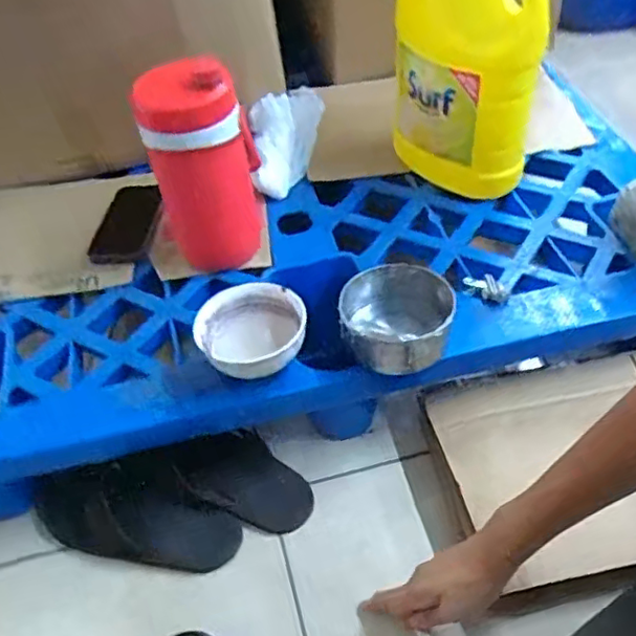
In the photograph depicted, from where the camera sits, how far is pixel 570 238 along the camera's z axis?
2.704ft

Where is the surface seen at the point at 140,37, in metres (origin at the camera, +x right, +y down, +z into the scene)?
(-0.297, -0.460, 1.181)

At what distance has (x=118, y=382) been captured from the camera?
0.698 m

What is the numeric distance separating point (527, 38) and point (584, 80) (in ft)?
3.097

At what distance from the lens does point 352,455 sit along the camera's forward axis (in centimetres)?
76.3

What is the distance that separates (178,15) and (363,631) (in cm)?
106.6

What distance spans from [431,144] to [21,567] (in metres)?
0.720

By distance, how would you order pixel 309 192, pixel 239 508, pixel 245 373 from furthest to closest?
1. pixel 309 192
2. pixel 239 508
3. pixel 245 373

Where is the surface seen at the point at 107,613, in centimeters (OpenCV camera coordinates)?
(-22.8, 32.0, 64.1)

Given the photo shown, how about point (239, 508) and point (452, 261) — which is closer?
point (239, 508)

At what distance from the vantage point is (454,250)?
805 mm

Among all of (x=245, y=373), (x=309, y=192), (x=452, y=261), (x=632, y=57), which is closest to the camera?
(x=245, y=373)

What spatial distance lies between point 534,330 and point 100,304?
1.674ft

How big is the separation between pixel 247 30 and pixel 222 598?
115.6 centimetres

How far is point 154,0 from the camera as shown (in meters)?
1.137

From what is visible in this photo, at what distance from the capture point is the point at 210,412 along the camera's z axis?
654 mm

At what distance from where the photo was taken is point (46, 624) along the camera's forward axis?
63.7 centimetres

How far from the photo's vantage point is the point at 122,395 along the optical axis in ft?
2.238

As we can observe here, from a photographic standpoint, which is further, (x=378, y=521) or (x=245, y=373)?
(x=378, y=521)

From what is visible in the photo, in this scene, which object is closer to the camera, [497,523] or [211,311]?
[497,523]

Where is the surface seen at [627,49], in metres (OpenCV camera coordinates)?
(0.711, -0.595, 1.572)

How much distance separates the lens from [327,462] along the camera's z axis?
75.3 centimetres

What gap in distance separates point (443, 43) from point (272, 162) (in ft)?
0.894
